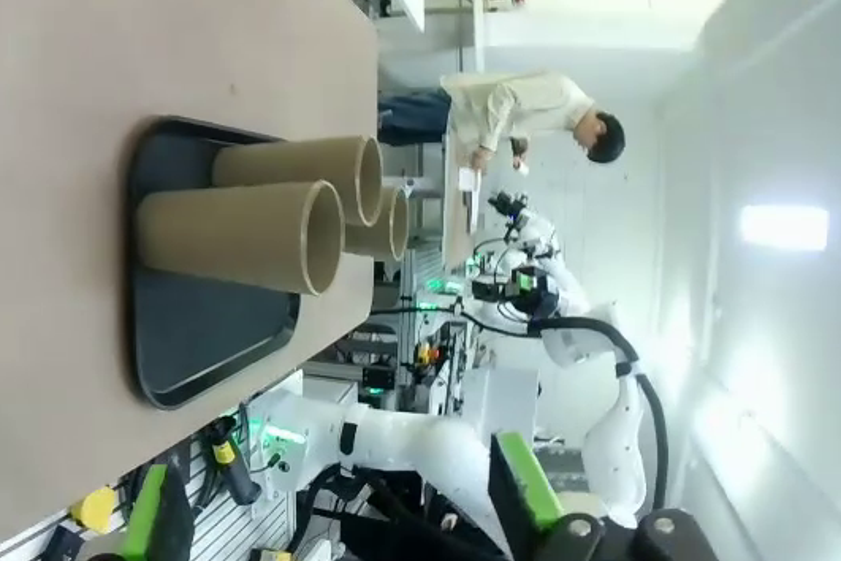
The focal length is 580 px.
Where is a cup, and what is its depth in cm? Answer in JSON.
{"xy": [273, 236], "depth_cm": 40.0}
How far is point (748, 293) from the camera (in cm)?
286.0
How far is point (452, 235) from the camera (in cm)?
240.7
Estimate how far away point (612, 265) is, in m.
4.17
